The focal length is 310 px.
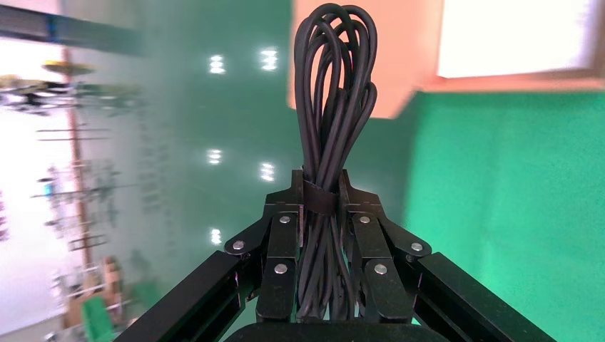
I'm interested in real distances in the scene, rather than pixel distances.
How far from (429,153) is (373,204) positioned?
327 mm

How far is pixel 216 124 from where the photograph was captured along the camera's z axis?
81.9 cm

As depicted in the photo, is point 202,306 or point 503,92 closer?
point 202,306

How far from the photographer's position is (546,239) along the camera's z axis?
0.347 m

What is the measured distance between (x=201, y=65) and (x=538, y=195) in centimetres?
79.4

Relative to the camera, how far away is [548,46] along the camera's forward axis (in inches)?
12.66

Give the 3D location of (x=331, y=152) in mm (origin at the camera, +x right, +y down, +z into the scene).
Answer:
(13, -10, 147)

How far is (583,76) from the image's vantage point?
1.006 feet

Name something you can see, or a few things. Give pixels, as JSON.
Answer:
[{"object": "coiled black data cable", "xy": [332, 100]}]

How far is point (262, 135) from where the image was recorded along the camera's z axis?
683 mm

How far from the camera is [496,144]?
369 mm

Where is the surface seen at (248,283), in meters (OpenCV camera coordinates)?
(-0.019, 0.038, 0.108)

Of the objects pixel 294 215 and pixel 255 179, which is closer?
pixel 294 215

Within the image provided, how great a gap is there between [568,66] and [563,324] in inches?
11.09

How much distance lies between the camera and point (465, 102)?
38.6 centimetres

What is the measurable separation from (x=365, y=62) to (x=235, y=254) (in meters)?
0.099

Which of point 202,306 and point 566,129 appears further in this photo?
point 566,129

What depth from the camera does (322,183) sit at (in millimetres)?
152
